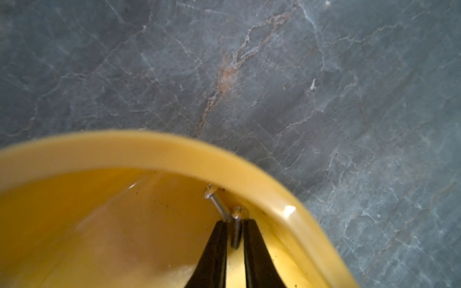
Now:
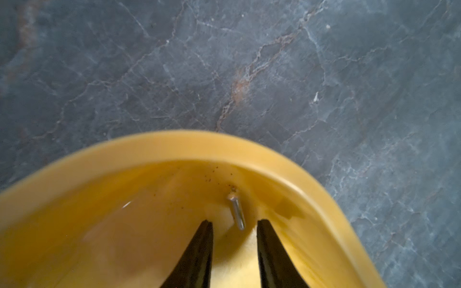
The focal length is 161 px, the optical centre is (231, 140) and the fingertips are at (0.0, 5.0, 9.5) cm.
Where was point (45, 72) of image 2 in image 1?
[14, 66]
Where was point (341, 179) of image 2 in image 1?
[340, 174]
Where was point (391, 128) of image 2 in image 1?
[399, 117]
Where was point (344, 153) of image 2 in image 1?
[344, 146]
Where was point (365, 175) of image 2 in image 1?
[367, 169]
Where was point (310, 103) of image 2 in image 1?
[306, 92]
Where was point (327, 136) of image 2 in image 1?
[325, 128]
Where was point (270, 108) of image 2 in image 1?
[261, 98]
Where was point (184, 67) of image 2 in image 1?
[164, 55]
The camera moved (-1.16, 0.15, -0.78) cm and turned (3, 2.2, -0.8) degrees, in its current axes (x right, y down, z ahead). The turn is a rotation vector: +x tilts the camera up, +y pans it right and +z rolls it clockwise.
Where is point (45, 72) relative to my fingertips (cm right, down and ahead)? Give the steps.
Match in image 1: (14, 66)
Lens distortion: small
Without the rotation = (14, 66) rotated by (-3, -2.2, 0.8) degrees = (2, 69)
Shift in x = 2 − 45 = -43 px
Pixels from centre = 2 − 231 = -229 px
Depth = (focal length × move right − pixels from centre × move ahead) / shift = (161 × (-1.16) − (-229) × (-0.78)) / (-43) = (-186.76 − 178.62) / (-43) = -365.38 / (-43) = 8.5 cm
Right of the camera ≈ -9.9 cm
Down from the camera ≈ -3.4 cm
From the fingertips = (right, down, depth) − fingertips = (-9.9, -3.4, 8.5) − (0.0, 5.0, 9.5) = (-9.9, -8.4, -1.0) cm
Between the fingers? no
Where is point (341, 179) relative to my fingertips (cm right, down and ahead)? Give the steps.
Match in image 1: (340, 174)
Lens distortion: small
Without the rotation = (340, 174) rotated by (-3, -2.2, 0.8) degrees = (332, 183)
Shift in x = 332 − 341 = -9 px, too small to triangulate
Depth by eye ≈ 12.0 cm
Right of the camera ≈ 8.2 cm
Down from the camera ≈ 2.7 cm
From the fingertips = (right, down, depth) − fingertips = (8.2, 2.7, 12.0) − (0.0, 5.0, 9.5) = (8.2, -2.3, 2.5) cm
Between the fingers? no
